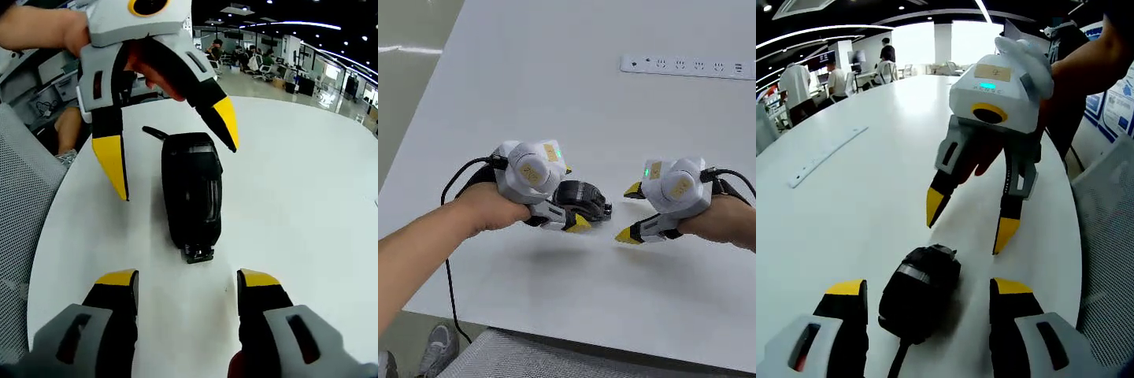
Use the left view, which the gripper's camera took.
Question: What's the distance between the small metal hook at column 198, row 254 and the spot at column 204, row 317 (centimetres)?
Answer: 5.7 cm.

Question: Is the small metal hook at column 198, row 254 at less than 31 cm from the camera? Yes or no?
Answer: Yes.

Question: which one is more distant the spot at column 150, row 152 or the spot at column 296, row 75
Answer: The spot at column 296, row 75.

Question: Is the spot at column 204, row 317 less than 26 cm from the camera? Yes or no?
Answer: Yes.

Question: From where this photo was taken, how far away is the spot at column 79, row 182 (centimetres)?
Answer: 22.2 cm.

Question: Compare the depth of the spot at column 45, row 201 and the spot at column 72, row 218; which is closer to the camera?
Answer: The spot at column 72, row 218.

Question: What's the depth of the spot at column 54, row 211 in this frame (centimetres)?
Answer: 18.5 cm.

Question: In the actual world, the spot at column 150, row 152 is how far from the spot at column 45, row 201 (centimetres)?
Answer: 20.5 cm.

